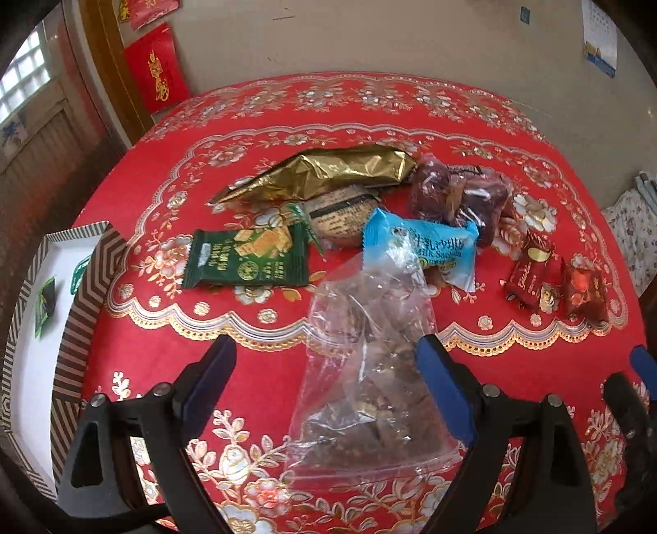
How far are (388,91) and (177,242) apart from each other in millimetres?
419

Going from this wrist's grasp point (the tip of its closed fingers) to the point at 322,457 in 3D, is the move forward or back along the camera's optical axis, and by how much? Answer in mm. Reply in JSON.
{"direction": "back", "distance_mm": 25}

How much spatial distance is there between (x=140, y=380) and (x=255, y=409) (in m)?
0.098

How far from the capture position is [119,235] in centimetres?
19.5

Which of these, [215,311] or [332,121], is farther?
[332,121]

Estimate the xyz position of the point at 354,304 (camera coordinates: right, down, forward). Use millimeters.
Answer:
(16, 18, 135)

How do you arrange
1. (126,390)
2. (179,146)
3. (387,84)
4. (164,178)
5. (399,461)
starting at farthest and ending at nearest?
(387,84), (179,146), (164,178), (126,390), (399,461)

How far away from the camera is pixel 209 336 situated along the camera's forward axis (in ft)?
0.515

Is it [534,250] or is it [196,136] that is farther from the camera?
[196,136]

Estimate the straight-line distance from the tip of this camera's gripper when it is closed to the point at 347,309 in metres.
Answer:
0.019

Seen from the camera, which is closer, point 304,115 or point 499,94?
point 304,115

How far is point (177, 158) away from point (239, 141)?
98 millimetres

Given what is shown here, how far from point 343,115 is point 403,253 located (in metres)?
0.262

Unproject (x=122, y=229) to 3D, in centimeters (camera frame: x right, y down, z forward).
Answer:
(-24.2, -5.0, 22.6)

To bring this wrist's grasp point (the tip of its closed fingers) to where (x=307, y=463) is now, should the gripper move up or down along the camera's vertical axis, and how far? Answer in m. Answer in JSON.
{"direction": "down", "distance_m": 0.068}

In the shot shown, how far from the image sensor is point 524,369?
0.126 meters

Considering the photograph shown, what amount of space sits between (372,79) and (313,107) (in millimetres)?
197

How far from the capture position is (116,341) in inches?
6.10

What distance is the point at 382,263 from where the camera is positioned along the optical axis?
14.6 centimetres

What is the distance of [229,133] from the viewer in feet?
1.005

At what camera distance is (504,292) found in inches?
6.17

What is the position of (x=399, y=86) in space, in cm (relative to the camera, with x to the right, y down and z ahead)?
(14.3, -35.9, 37.9)

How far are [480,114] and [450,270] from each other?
0.371 meters

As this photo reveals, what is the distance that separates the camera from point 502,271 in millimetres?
166

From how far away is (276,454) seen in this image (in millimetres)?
116

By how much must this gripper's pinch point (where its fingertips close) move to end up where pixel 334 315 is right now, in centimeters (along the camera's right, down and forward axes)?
(0.5, -1.0, 0.7)

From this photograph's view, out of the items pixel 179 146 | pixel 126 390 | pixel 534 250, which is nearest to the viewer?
pixel 126 390
